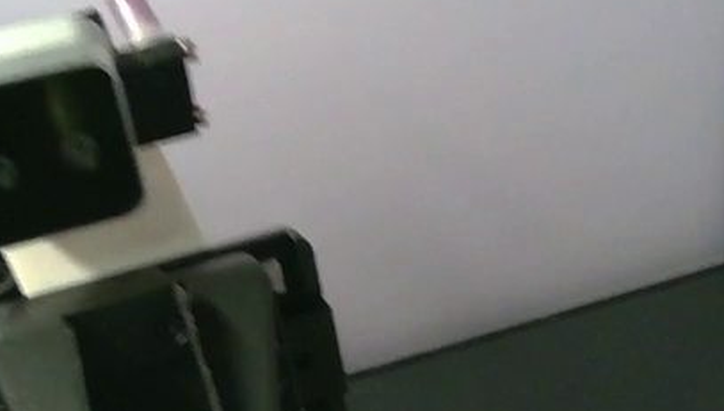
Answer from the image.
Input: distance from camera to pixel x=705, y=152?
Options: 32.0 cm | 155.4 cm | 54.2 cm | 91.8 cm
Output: 91.8 cm
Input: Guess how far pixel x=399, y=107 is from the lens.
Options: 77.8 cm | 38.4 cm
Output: 77.8 cm
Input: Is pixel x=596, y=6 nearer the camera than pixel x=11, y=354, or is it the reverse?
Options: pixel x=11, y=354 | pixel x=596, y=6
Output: pixel x=11, y=354
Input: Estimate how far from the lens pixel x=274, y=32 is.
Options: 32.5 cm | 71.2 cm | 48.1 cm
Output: 71.2 cm
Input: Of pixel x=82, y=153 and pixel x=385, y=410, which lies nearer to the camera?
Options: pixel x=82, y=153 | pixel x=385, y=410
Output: pixel x=82, y=153
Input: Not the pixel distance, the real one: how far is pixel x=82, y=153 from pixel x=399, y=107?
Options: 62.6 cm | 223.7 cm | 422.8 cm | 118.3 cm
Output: 62.6 cm
